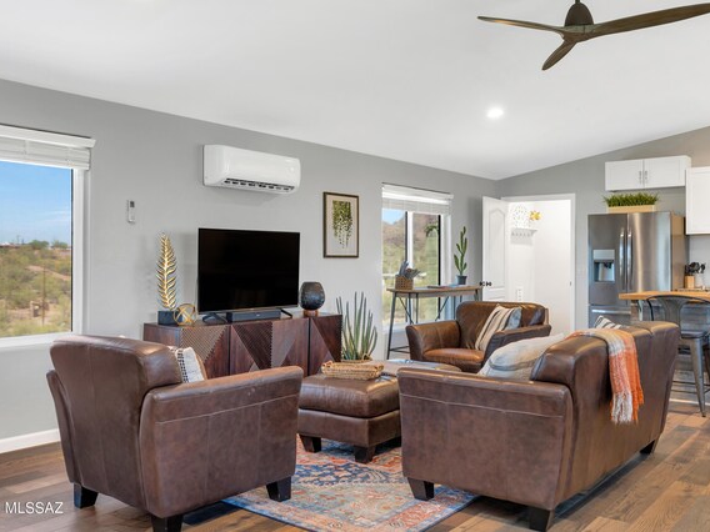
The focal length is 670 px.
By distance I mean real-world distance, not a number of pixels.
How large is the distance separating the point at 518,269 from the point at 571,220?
1.48m

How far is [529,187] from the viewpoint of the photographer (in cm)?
862

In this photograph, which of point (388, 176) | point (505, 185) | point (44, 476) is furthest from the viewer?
point (505, 185)

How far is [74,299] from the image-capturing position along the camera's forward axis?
4.60 meters

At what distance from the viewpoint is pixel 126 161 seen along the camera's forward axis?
188 inches

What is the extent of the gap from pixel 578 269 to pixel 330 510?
19.4 feet

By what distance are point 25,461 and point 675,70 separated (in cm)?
558

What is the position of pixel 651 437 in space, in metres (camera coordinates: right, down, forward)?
(1.77, 1.03, 3.99)

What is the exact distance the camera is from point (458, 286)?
7.30 meters

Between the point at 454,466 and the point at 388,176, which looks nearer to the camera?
the point at 454,466

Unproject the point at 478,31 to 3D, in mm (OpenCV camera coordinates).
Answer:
(806, -1534, 4379)

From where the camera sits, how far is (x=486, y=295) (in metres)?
8.09

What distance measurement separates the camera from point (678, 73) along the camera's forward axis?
5.57 meters

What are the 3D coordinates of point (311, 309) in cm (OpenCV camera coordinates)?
(-36, 36, 566)

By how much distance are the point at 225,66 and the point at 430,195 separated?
3.70m

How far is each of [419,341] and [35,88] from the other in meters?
3.39

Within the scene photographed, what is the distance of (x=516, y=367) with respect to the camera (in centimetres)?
306

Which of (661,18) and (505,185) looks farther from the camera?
(505,185)

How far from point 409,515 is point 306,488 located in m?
0.60

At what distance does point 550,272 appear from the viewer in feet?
32.5

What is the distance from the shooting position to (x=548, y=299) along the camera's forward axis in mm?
9906

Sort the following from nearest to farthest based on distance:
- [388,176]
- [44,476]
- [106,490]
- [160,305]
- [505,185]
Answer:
1. [106,490]
2. [44,476]
3. [160,305]
4. [388,176]
5. [505,185]
